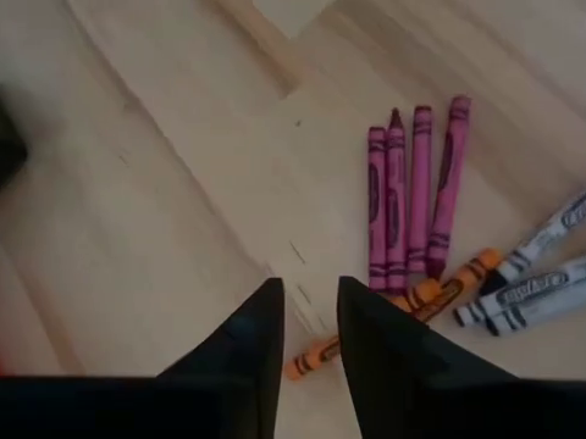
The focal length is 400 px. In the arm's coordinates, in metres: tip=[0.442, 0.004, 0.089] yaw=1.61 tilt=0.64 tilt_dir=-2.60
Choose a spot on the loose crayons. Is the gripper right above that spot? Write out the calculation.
Loose crayons: pixel (418, 201)
Spot straight below the gripper: (360, 293)
Gap right in the picture ≈ 0.030 m
Gap up in the picture ≈ 0.043 m
Picture right, in the arm's axes = (cos(yaw), sin(yaw)) = (cos(1.61), sin(1.61)) = (-0.039, 0.999)
Picture up, in the arm's axes = (-sin(yaw), cos(yaw)) = (-0.999, -0.039)
Move = gap right × picture right + gap up × picture up = 0.030 × (-0.039, 0.999) + 0.043 × (-0.999, -0.039) = (-0.044, 0.028) m
New position = tip + move = (0.442, 0.004) + (-0.044, 0.028) = (0.398, 0.032) m
Distance to move = √((-0.044)² + 0.028²) = 0.052 m
Lined up (within 0.02 m)? 0.052 ≥ 0.02, so no
